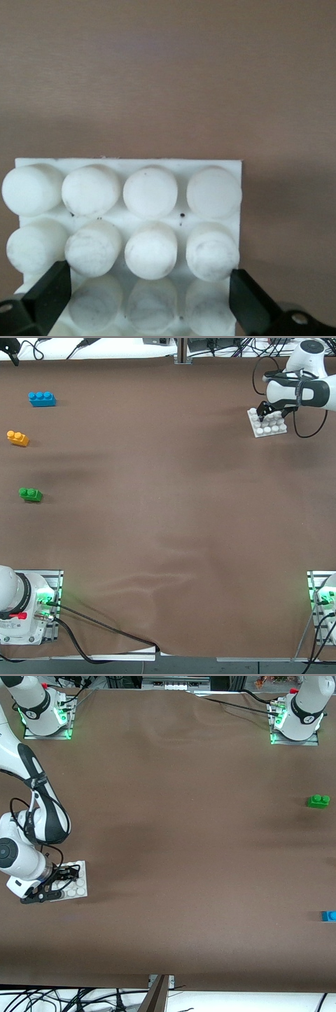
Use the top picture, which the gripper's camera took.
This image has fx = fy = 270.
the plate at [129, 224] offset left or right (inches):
left by 0.5
